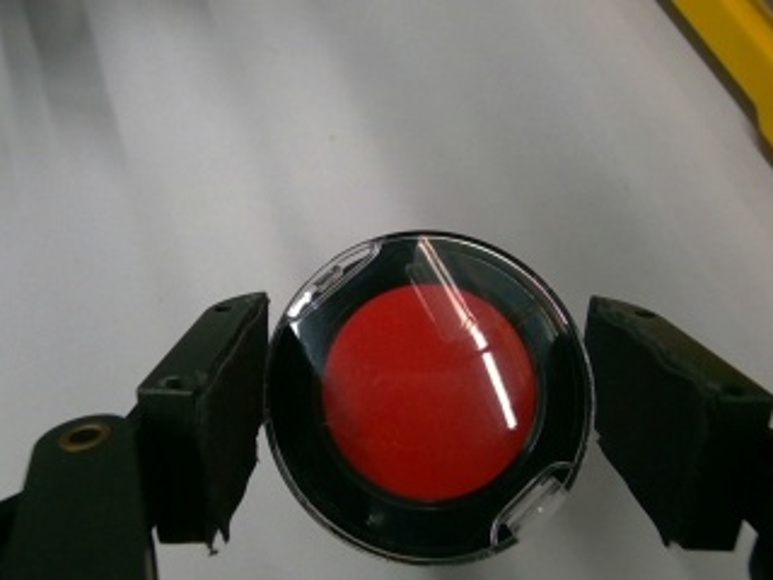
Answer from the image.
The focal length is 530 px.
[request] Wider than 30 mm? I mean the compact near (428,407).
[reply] Yes.
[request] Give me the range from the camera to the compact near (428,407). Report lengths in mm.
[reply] 83 mm.
